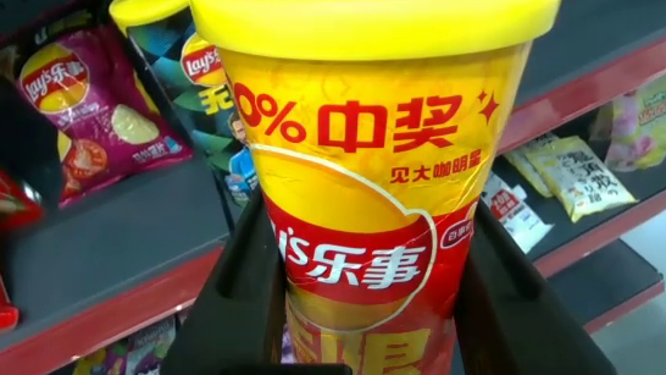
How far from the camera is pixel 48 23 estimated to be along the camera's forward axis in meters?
0.46

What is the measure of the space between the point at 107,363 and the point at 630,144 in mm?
1127

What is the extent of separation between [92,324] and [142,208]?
0.13 meters

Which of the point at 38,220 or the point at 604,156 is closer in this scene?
the point at 38,220

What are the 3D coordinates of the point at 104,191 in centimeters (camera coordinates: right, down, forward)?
(-28.3, 0.5, 48.9)

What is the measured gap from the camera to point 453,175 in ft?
0.23

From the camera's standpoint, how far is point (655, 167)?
2.712 feet

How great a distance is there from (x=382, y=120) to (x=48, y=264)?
0.49 metres

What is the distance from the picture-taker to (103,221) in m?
0.45

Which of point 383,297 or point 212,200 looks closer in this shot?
point 383,297

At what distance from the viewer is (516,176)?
0.86 m

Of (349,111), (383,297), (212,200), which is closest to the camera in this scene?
(349,111)

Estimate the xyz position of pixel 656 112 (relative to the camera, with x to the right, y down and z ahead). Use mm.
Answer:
(616, -142, 760)

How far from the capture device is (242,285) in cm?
8.1

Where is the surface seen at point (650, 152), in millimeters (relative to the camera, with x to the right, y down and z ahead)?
(640, -71, 805)

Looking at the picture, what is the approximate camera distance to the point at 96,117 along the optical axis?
0.45m

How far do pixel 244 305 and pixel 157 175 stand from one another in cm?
45.3

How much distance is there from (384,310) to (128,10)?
27.2 cm

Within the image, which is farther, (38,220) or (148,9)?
(38,220)

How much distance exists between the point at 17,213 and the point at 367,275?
56.9cm

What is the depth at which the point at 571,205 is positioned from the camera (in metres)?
0.79

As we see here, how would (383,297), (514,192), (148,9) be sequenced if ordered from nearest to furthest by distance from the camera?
1. (383,297)
2. (148,9)
3. (514,192)

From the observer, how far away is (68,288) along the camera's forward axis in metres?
0.39
